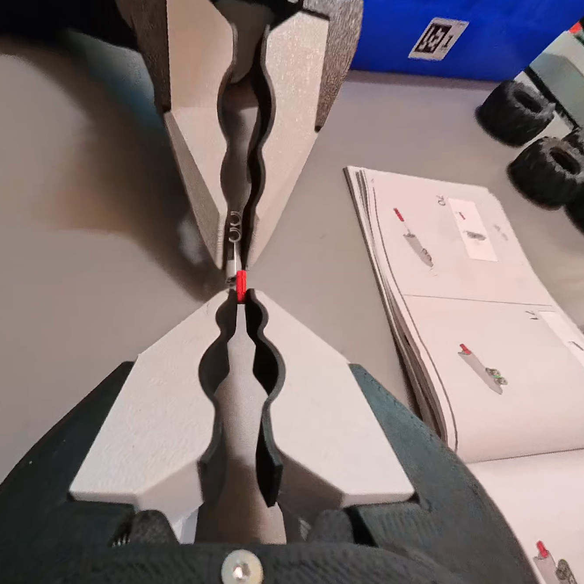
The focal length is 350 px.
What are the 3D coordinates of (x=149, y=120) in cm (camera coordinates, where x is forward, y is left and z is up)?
(22.2, 9.0, 10.5)

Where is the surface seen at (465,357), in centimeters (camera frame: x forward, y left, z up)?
(20.1, -9.0, -3.7)

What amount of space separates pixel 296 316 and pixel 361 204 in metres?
0.10

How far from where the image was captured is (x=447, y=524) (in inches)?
2.36

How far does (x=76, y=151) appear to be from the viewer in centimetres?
19.0

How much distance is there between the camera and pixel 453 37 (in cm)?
34.7

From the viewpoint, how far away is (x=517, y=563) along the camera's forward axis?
56mm

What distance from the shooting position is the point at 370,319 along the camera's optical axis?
0.21 m

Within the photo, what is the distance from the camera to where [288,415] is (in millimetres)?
77

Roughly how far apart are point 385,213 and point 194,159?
15.0 centimetres

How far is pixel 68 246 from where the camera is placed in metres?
0.16

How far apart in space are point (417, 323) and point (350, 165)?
12.8 cm

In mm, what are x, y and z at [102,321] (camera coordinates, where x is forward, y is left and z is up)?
(150, 86, -14)

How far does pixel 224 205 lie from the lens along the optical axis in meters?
0.15

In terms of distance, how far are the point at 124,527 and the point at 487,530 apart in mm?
61

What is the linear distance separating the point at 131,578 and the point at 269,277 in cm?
16.1

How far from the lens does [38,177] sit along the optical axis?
0.17 meters
